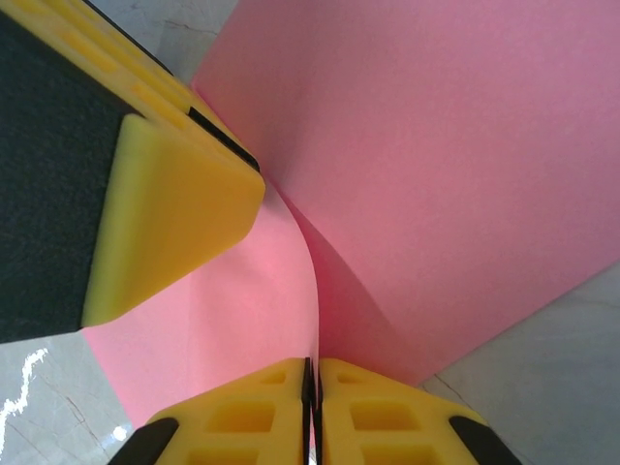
Query: how much do we shift the wrist sideways to center the fingers on the pink paper at x=438, y=138
(Unit: centimetres) Answer in JSON. Use signs: + is right.
Result: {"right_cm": 2.5}
Query: how far do I still have to push forward to be even with the pink paper at x=438, y=138
(Unit: centimetres) Answer in JSON.
Result: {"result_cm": 0.8}
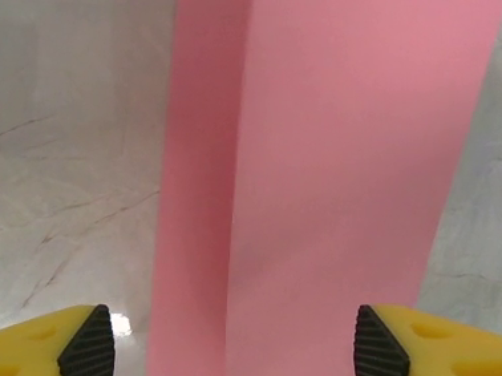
Query: how much do we shift the wrist sideways to center the fingers on the pink paper at x=376, y=13
(Unit: centimetres) Answer in JSON. Use signs: + is right.
Result: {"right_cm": 5.1}
Query: how far do I still have to push forward to be even with the pink paper at x=376, y=13
(Unit: centimetres) Answer in JSON.
Result: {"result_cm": 11.3}
